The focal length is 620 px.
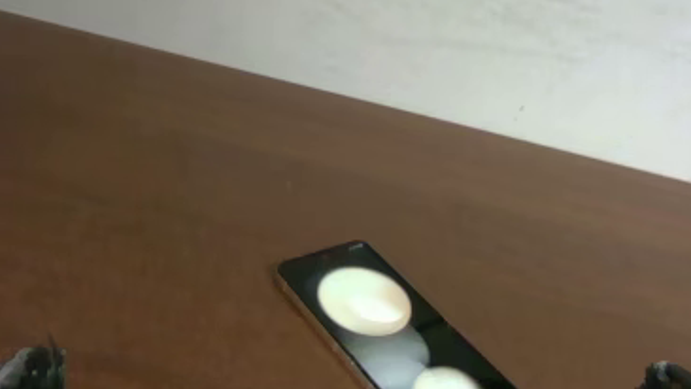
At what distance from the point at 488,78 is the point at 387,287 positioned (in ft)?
0.984

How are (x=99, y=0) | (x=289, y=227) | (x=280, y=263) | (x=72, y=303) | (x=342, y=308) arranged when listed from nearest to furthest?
1. (x=72, y=303)
2. (x=342, y=308)
3. (x=280, y=263)
4. (x=289, y=227)
5. (x=99, y=0)

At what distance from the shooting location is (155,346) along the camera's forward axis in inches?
12.22

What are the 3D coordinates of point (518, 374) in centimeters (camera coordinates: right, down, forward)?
(9.8, 10.2, 34.6)

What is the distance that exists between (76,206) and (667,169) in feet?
1.808

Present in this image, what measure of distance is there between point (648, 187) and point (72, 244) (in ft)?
1.679

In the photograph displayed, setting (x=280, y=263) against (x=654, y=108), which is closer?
(x=280, y=263)

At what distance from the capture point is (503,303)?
397 mm

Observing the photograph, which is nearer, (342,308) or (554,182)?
(342,308)

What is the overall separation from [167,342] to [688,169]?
0.544 metres

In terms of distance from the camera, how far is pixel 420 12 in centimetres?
56.8

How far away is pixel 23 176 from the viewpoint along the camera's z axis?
0.403m

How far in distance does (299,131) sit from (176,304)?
9.32 inches

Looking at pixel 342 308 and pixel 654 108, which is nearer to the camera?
pixel 342 308

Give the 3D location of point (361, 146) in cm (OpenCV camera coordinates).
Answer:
(1.4, -4.2, 53.8)

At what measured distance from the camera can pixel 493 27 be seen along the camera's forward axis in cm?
56.7

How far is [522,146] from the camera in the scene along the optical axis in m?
0.610

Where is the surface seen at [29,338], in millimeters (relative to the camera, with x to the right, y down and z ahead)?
(-151, 69, 298)

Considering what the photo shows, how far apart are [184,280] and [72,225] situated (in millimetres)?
80

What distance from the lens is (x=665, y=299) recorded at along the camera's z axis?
43.8cm

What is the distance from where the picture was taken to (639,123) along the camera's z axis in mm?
597

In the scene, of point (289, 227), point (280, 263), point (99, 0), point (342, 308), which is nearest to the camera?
point (342, 308)

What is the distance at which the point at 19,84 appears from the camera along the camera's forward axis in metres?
0.502
